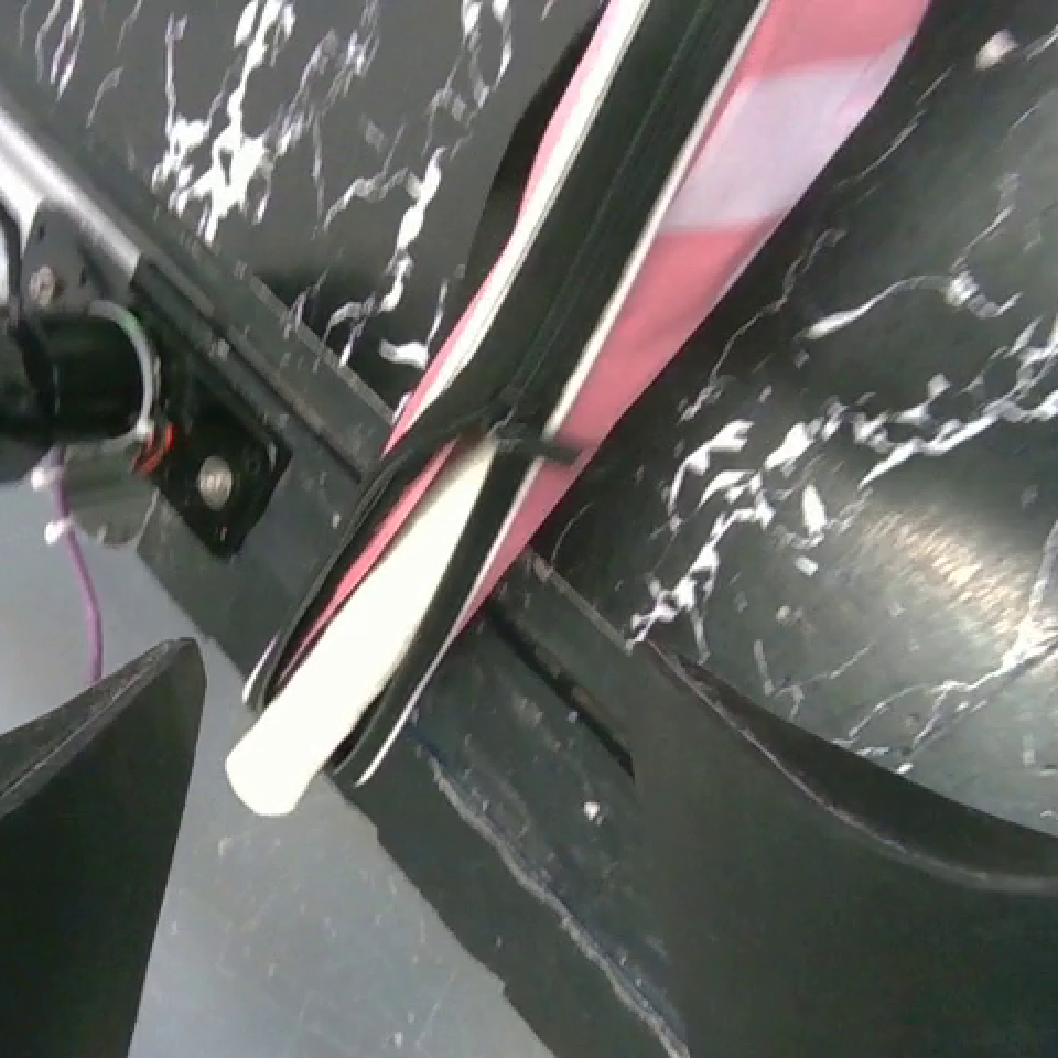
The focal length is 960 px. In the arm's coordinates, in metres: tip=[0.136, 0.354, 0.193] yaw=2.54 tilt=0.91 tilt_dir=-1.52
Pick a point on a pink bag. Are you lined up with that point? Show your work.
Pink bag: pixel (364, 616)
Going straight down, the gripper lands at: (780, 519)
Error right in the picture ≈ -0.073 m
Error up in the picture ≈ -0.020 m
Picture right, in the arm's axes = (cos(yaw), sin(yaw)) = (cos(2.54), sin(2.54)) = (-0.824, 0.566)
Picture up, in the arm's axes = (-sin(yaw), cos(yaw)) = (-0.566, -0.824)
Move = error right × picture right + error up × picture up = -0.073 × (-0.824, 0.566) + (-0.020) × (-0.566, -0.824) = (0.071, -0.025) m
New position = tip + move = (0.136, 0.354) + (0.071, -0.025) = (0.207, 0.329) m
Length of the move = √(0.071² + (-0.025)²) = 0.075 m
Lined up (within 0.02 m)? 0.075 ≥ 0.02, so no
